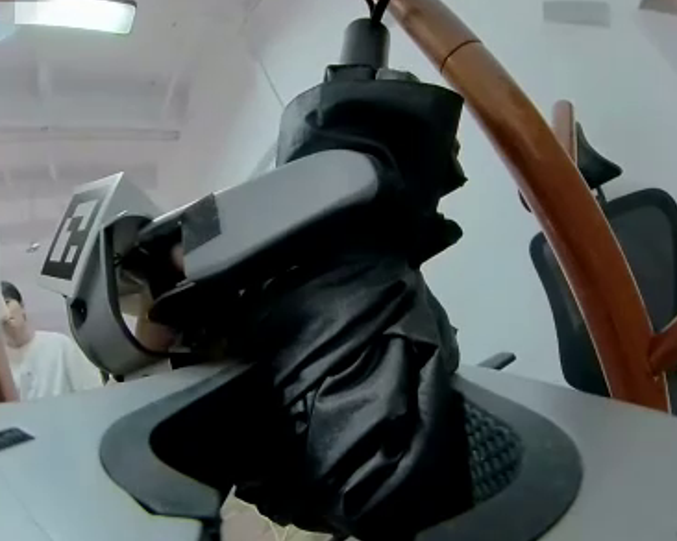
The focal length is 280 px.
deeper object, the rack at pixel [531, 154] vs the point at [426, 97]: the rack at pixel [531, 154]
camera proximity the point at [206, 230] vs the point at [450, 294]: the point at [206, 230]
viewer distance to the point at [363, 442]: 7.7 cm
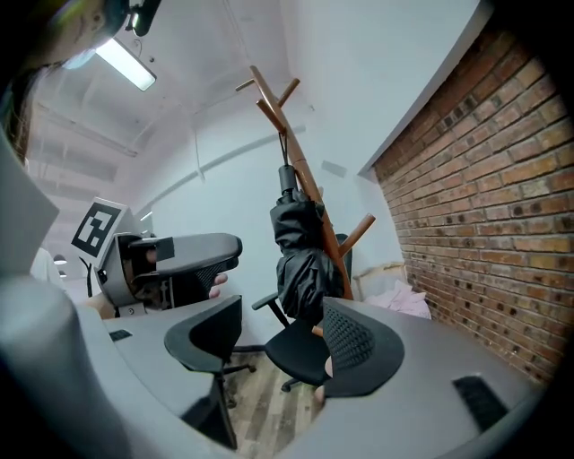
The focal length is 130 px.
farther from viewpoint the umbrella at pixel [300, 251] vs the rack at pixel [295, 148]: the rack
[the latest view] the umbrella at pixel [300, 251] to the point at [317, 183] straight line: 111.9 cm
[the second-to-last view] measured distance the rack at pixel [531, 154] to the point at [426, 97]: 6.8 cm
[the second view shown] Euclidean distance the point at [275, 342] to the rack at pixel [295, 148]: 98.6 cm
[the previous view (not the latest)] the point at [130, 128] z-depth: 216.7 cm
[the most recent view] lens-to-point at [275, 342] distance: 69.8 cm
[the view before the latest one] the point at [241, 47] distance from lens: 157.3 cm
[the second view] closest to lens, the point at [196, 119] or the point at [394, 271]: the point at [394, 271]
